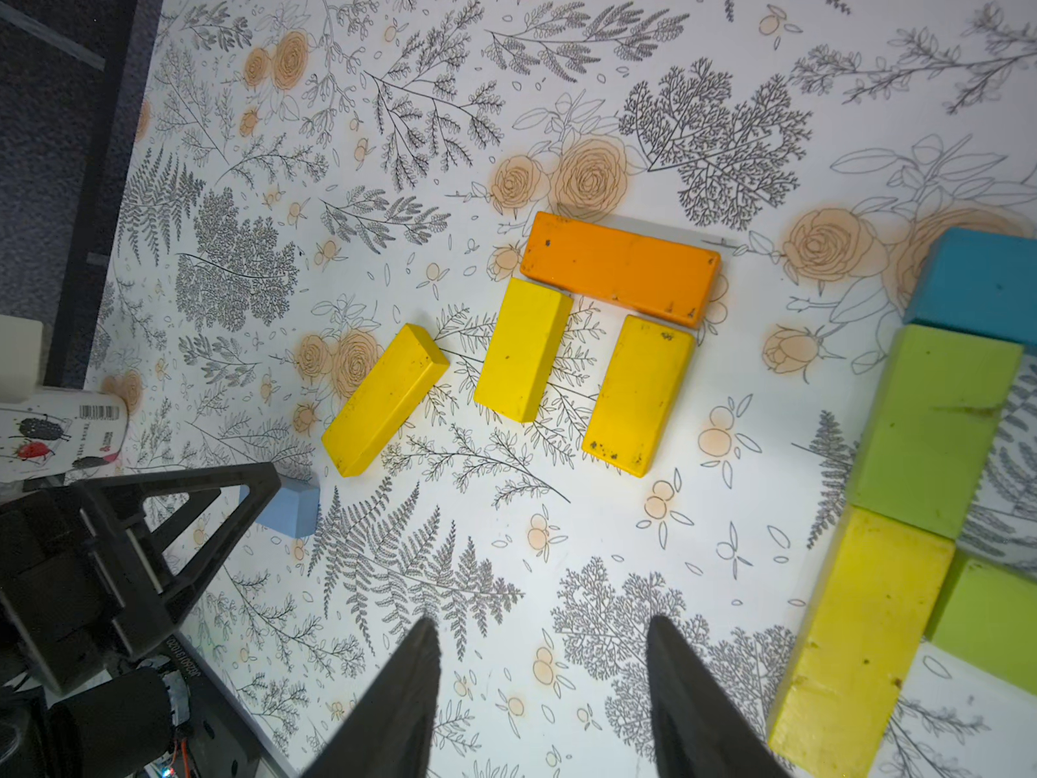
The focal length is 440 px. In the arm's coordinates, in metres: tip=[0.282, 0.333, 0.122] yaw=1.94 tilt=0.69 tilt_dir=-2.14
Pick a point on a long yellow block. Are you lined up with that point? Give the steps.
Long yellow block: pixel (886, 565)
Spot straight below the gripper: (646, 533)
Offset right in the picture ≈ 0.082 m
Offset up in the picture ≈ 0.001 m
Picture right, in the arm's axes = (cos(yaw), sin(yaw)) = (cos(1.94), sin(1.94)) = (-0.361, 0.933)
Picture up, in the arm's axes = (-sin(yaw), cos(yaw)) = (-0.933, -0.361)
Move = offset right × picture right + offset up × picture up = 0.082 × (-0.361, 0.933) + 0.001 × (-0.933, -0.361) = (-0.031, 0.076) m
New position = tip + move = (0.282, 0.333) + (-0.031, 0.076) = (0.251, 0.409) m
Distance to move = √((-0.031)² + 0.076²) = 0.082 m
Lined up (within 0.02 m)? 0.082 ≥ 0.02, so no
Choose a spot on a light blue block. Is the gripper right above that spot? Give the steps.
Light blue block: pixel (1020, 306)
Spot straight below the gripper: (646, 533)
Offset right in the picture ≈ 0.118 m
Offset up in the picture ≈ 0.079 m
Picture right, in the arm's axes = (cos(yaw), sin(yaw)) = (cos(1.94), sin(1.94)) = (-0.361, 0.933)
Picture up, in the arm's axes = (-sin(yaw), cos(yaw)) = (-0.933, -0.361)
Move = offset right × picture right + offset up × picture up = 0.118 × (-0.361, 0.933) + 0.079 × (-0.933, -0.361) = (-0.116, 0.082) m
New position = tip + move = (0.282, 0.333) + (-0.116, 0.082) = (0.166, 0.415) m
Distance to move = √((-0.116)² + 0.082²) = 0.142 m
Lined up (within 0.02 m)? 0.142 ≥ 0.02, so no
